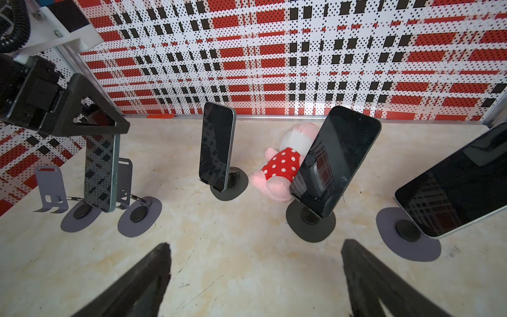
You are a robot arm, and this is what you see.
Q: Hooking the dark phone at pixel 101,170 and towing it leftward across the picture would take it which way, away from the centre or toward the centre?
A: away from the centre
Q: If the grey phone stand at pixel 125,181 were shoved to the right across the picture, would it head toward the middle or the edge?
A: the middle
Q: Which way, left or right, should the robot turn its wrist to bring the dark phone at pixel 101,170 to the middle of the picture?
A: left
